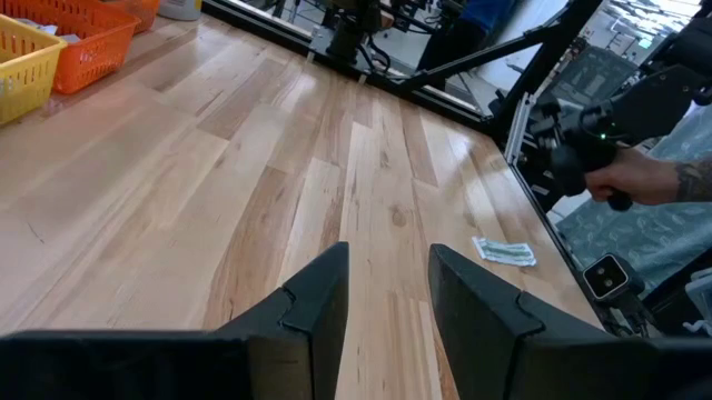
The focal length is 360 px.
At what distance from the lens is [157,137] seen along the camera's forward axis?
34.1cm

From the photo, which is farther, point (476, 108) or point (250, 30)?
point (476, 108)

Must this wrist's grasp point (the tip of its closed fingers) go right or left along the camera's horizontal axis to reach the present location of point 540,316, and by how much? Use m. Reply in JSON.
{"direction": "right", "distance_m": 0.022}

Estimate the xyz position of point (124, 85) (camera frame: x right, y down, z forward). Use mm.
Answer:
(-251, -127, 382)

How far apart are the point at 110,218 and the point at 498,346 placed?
0.911 ft

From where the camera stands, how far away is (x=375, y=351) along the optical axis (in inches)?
10.21

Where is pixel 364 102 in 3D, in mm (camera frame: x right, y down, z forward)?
(10, -178, 634)

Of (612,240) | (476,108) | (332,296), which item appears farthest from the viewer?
(612,240)

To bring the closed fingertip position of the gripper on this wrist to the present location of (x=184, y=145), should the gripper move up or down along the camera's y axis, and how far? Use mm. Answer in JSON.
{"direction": "up", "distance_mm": 76}

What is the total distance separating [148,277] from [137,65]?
12.35 inches

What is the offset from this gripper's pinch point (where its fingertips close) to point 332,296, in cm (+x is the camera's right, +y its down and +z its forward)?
(-1.5, 0.0, -3.6)

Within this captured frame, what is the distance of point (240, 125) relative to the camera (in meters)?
0.418

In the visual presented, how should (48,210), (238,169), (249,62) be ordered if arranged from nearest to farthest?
(48,210) < (238,169) < (249,62)

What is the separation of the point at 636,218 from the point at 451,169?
227.4 cm

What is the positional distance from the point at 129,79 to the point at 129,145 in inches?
4.99

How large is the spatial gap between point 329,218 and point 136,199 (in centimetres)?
16.4

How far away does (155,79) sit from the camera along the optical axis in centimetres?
41.8

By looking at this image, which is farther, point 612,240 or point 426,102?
point 612,240

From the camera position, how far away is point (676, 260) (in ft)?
6.338

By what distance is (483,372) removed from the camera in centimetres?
7.1

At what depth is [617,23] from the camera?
9.152ft

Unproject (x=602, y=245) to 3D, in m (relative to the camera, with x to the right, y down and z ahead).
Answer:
(1.593, 0.270, 2.331)

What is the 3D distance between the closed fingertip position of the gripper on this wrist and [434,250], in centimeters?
1.5

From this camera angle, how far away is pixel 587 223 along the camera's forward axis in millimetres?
2469

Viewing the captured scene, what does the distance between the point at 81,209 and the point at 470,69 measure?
0.671 metres

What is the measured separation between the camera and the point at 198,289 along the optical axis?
241mm
